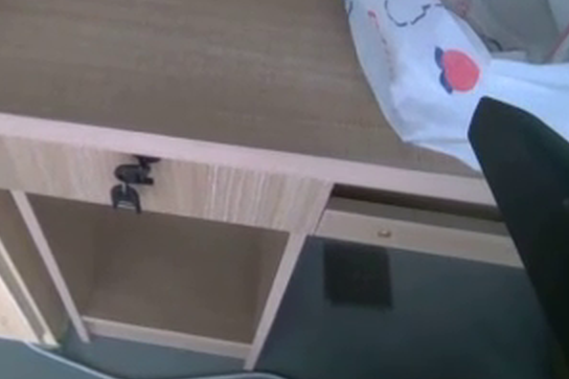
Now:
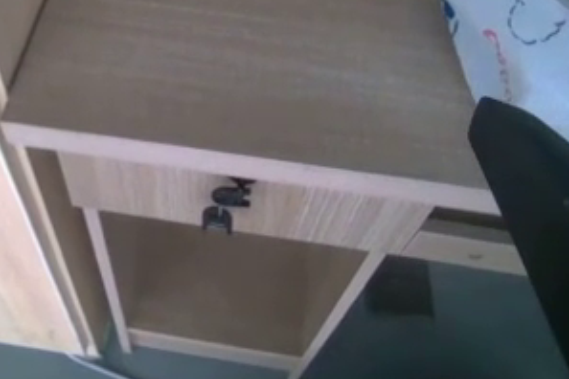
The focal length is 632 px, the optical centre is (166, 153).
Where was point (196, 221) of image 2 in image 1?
[108, 200]
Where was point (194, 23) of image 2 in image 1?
[103, 7]
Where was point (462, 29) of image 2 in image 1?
[355, 10]
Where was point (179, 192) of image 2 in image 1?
[91, 171]
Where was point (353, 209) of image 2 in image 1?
[258, 187]
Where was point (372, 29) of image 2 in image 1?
[277, 12]
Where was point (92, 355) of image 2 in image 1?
[50, 343]
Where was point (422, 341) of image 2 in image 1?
[376, 329]
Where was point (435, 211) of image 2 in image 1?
[336, 188]
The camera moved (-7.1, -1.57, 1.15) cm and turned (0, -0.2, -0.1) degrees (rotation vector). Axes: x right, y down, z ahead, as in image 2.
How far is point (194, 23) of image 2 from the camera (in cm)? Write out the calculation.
Match in image 1: (103, 7)
Lens distortion: small
Without the rotation = (103, 7) rotated by (0, 0.2, 0.1) degrees = (105, 7)
Shift in x = 105 - 194 = -89 px
Pixels from centre = 105 - 166 = -61 px
Depth = (focal length * move right - pixels from centre * move ahead) / shift = (632 * (-7.1) - (-61) * 1.15) / (-89) = (-4487.2 - (-70.15)) / (-89) = -4417.05 / (-89) = 49.6 cm
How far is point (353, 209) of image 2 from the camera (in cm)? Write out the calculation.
Match in image 1: (258, 187)
Lens distortion: small
Without the rotation = (258, 187) rotated by (0, 0.2, 0.1) degrees = (260, 187)
Shift in x = 260 - 353 = -93 px
Pixels from centre = 260 - 166 = 94 px
Depth = (focal length * move right - pixels from centre * move ahead) / shift = (632 * (-7.1) - 94 * 1.15) / (-93) = (-4487.2 - 108.1) / (-93) = -4595.3 / (-93) = 49.4 cm
